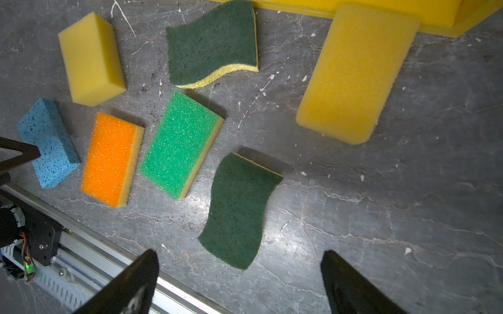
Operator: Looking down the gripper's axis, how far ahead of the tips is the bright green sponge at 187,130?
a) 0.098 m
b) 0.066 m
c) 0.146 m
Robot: c
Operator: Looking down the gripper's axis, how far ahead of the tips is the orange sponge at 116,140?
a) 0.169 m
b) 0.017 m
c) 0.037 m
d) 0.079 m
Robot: a
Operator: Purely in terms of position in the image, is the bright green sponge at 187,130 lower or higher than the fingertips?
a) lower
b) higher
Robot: b
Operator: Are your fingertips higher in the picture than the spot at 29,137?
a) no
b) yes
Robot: a
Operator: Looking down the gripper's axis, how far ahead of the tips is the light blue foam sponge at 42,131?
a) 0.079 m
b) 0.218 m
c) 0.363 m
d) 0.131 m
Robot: b
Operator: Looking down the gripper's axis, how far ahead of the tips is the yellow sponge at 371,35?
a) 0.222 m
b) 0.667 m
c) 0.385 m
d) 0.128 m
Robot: d
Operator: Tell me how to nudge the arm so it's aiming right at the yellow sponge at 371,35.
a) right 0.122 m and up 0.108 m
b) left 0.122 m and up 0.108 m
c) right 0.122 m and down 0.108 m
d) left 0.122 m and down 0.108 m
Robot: a
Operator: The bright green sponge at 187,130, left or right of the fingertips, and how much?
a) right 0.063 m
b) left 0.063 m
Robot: b
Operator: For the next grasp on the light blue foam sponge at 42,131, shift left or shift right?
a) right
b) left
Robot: b
